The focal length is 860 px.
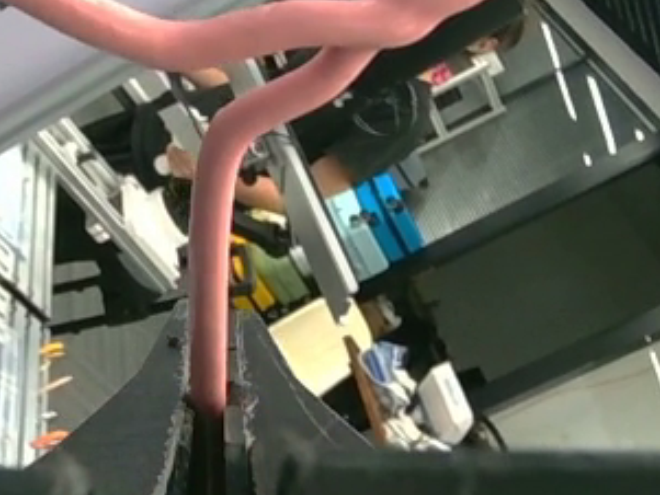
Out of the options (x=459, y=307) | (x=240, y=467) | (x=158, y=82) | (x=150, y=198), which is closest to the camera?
(x=240, y=467)

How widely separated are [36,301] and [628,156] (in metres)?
4.118

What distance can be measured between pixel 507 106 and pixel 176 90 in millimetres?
4665

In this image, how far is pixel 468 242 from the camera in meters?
4.788

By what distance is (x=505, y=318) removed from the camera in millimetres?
4597

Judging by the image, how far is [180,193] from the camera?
5.049 ft

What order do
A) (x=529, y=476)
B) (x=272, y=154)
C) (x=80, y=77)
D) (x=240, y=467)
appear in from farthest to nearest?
(x=272, y=154)
(x=80, y=77)
(x=240, y=467)
(x=529, y=476)

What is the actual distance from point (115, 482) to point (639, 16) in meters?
5.316

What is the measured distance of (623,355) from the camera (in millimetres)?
4340

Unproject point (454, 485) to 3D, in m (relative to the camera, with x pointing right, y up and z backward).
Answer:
(0.005, -0.009, -0.035)

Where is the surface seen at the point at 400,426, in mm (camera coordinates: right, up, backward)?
(232, -607, -3009)

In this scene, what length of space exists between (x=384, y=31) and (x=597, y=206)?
16.011ft

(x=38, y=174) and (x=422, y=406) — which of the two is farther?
(x=422, y=406)

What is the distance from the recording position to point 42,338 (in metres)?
1.062

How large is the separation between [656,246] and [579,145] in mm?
780

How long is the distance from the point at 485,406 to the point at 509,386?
15.6 centimetres

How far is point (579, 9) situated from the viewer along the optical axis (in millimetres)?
5418

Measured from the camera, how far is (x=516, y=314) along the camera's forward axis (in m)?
4.585

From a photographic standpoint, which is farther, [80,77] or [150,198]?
[150,198]

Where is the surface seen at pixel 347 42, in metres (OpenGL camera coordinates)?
(0.002, 0.024, -0.100)

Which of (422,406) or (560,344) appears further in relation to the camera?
(560,344)

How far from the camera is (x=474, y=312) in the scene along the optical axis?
184.40 inches

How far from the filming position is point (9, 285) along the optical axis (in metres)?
1.045
